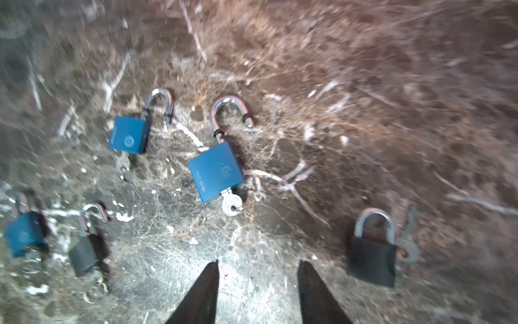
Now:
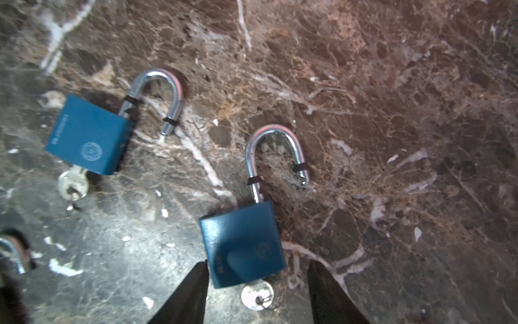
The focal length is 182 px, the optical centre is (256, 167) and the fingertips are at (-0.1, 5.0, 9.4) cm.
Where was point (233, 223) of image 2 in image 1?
[205, 158]
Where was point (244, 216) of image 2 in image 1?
[212, 152]
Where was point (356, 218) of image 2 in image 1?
[294, 141]
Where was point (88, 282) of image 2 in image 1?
[137, 223]
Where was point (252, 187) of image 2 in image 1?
[216, 136]
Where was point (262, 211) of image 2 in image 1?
[222, 147]
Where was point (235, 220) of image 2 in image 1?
[206, 156]
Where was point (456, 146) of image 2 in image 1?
[359, 69]
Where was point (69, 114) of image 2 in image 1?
[117, 125]
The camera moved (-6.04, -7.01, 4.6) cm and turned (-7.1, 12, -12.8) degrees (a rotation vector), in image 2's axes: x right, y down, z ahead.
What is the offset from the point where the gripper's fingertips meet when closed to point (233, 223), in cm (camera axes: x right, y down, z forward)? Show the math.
Same point in image 1: (205, 158)
Lens distortion: small
Corrected for the turn = (205, 158) rotated by (7.1, -12, 12.8) degrees = (166, 117)
Parallax in y = 117 - 223 = -106 px
Pixels from centre = 117 - 167 = -50 px
Depth = (focal length · move down - pixels from centre · move ahead) / parallax = (182 · (-7.01) - (-50) · 4.6) / (-106) = (-1275.82 - (-230)) / (-106) = -1045.82 / (-106) = 9.9 cm
Right of the camera ≈ -1.3 cm
Down from the camera ≈ 2.8 cm
Offset = (right, down, depth) - fingertips = (-1.3, 2.8, 9.9) - (-0.1, 5.0, 9.4) = (-1.2, -2.2, 0.5) cm
Is that point where the fingertips would close? maybe
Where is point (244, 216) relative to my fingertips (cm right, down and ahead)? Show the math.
Same point in image 1: (212, 152)
Lens distortion: small
Corrected for the turn = (212, 152) rotated by (7.1, -12, 12.8) degrees = (175, 112)
Parallax in y = 112 - 216 = -104 px
Pixels from centre = 112 - 167 = -55 px
Depth = (focal length · move down - pixels from centre · move ahead) / parallax = (182 · (-7.01) - (-55) · 4.6) / (-104) = (-1275.82 - (-253)) / (-104) = -1022.82 / (-104) = 9.8 cm
Right of the camera ≈ -0.6 cm
Down from the camera ≈ 2.5 cm
Offset = (right, down, depth) - fingertips = (-0.6, 2.5, 9.8) - (-0.1, 5.0, 9.4) = (-0.5, -2.5, 0.4) cm
Is that point where the fingertips would close? no
